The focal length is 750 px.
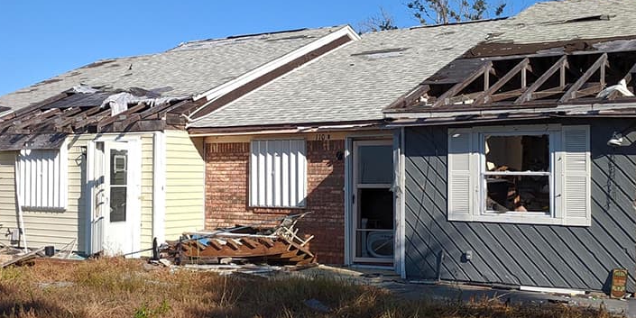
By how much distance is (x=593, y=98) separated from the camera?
33.1ft

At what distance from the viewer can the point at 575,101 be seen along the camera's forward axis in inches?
400

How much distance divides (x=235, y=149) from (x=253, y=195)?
1.06 metres

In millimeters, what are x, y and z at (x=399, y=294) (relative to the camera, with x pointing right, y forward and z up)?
(1113, 10199, -1851)

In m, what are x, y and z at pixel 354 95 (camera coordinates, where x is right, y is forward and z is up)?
(0.72, 14.52, 1.25)

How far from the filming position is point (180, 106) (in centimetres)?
1500

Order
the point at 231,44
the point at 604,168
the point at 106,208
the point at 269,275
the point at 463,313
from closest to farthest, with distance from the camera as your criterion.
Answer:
the point at 463,313 → the point at 604,168 → the point at 269,275 → the point at 106,208 → the point at 231,44

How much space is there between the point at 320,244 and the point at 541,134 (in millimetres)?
4826

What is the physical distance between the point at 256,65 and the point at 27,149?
17.2 feet

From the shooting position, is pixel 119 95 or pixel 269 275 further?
pixel 119 95

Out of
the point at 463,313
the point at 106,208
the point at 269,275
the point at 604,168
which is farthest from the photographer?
the point at 106,208

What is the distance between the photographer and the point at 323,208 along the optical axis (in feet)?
44.9

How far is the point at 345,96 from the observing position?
14555 mm

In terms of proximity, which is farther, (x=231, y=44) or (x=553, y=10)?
(x=231, y=44)

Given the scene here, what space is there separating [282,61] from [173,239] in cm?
532

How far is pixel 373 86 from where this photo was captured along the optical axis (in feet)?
48.8

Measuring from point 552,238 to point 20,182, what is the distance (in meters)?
11.0

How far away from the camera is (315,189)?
13.8m

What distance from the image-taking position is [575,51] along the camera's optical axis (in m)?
11.8

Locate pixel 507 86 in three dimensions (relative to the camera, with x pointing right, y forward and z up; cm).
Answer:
(316, 1233, 122)

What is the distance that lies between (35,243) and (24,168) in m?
1.57

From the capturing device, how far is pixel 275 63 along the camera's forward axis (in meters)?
17.4
